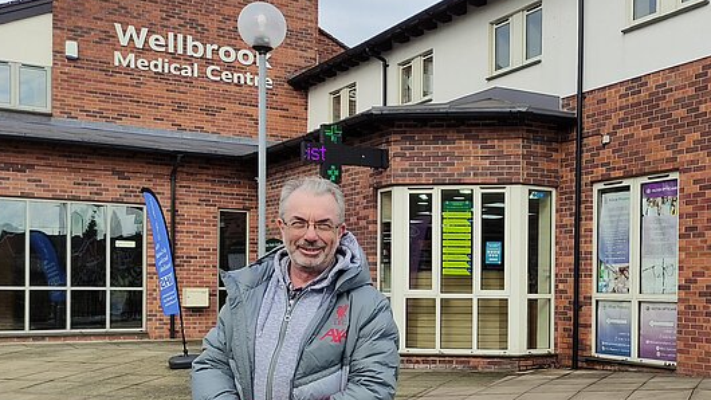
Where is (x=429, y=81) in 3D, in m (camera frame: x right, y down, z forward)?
(1.28, -2.04, 13.60)

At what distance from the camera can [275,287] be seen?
272 cm

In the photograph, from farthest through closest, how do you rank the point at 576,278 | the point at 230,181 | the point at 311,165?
the point at 230,181 → the point at 311,165 → the point at 576,278

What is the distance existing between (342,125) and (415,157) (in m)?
1.23

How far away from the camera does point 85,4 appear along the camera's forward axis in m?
15.4

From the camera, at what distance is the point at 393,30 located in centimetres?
1385

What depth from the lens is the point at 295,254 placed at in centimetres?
263

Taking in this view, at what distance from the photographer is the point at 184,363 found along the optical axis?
404 inches

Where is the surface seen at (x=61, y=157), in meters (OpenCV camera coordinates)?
(-5.16, -0.74, 13.79)

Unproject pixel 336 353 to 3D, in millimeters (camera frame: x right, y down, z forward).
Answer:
(-62, 489, 2510)

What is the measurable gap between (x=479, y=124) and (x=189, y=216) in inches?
270

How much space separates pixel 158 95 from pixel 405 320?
837 cm

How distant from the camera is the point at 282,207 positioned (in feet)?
8.78

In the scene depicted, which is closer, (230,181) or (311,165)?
(311,165)

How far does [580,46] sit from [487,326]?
378 centimetres

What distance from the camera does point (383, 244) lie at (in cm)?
1072

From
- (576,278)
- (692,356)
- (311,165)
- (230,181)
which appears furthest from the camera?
(230,181)

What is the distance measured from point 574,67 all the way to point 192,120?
28.8ft

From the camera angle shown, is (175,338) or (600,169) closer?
(600,169)

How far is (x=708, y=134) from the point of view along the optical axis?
8.56 meters

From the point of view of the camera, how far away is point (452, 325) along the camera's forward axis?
401 inches

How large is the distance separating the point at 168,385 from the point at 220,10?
32.6ft

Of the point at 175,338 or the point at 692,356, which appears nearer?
the point at 692,356
